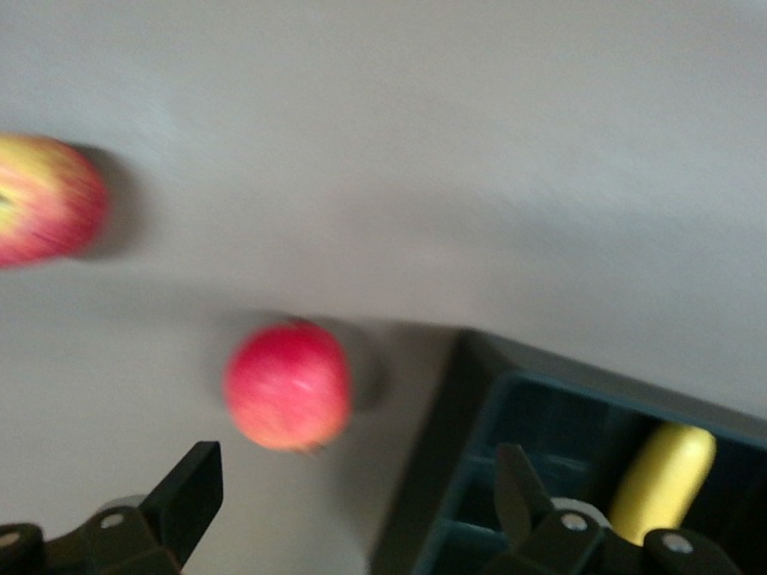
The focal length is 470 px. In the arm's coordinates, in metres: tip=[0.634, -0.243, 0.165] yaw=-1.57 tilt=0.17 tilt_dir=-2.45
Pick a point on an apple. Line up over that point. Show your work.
Apple: pixel (43, 197)
Spot straight below the gripper: (347, 330)
Error right in the picture ≈ -0.152 m
Error up in the picture ≈ 0.096 m
Picture right, in the arm's axes = (cos(yaw), sin(yaw)) = (cos(-1.57), sin(-1.57)) = (0.001, -1.000)
Picture up, in the arm's axes = (-sin(yaw), cos(yaw)) = (1.000, 0.001)
Move = error right × picture right + error up × picture up = -0.152 × (0.001, -1.000) + 0.096 × (1.000, 0.001) = (0.096, 0.152) m
Target = tip + move = (0.634, -0.243) + (0.096, 0.152) = (0.730, -0.091) m
Length of the move = √(0.096² + 0.152²) = 0.180 m
Lined up before the move (within 0.02 m)? 0.180 ≥ 0.02, so no
